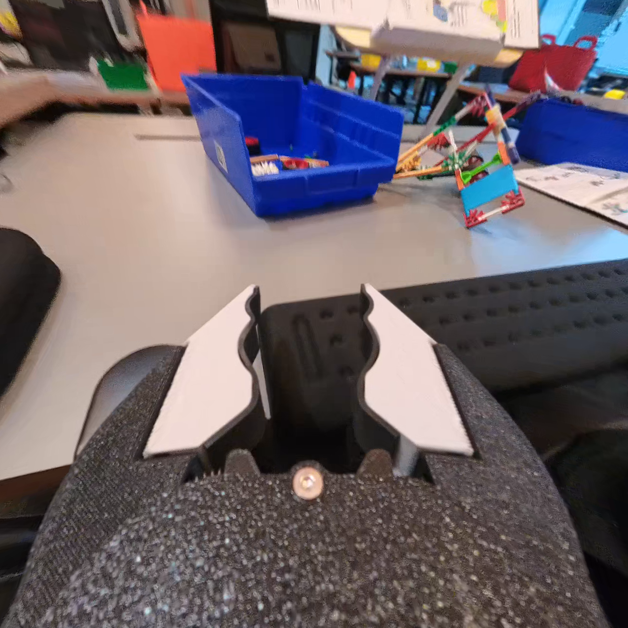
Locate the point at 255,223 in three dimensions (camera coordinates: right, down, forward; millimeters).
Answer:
(-70, -109, 318)

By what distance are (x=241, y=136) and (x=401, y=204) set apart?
0.785ft

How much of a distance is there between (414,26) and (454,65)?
195.96 inches

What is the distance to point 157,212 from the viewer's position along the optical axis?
0.319 metres

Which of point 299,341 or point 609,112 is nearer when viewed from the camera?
point 299,341

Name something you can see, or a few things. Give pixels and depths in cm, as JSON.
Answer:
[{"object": "blue bin", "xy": [305, 136], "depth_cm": 50.6}, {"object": "grey table", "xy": [170, 254], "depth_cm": 26.4}]

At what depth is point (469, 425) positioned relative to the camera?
2.58 inches

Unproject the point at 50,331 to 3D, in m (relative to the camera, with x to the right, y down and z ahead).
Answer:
(-0.191, 0.013, 0.191)

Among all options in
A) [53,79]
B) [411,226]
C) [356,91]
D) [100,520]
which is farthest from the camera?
[356,91]

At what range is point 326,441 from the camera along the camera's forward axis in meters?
0.143

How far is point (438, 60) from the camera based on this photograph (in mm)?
407

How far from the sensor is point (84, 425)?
145 millimetres

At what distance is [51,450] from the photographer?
5.48 inches

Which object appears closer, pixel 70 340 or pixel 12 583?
pixel 12 583

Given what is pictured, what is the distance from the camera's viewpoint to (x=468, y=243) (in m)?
0.323

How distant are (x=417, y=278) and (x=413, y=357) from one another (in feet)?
0.661

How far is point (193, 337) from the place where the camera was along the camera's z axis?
0.095m

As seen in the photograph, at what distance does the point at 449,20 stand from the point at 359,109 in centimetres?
20.1
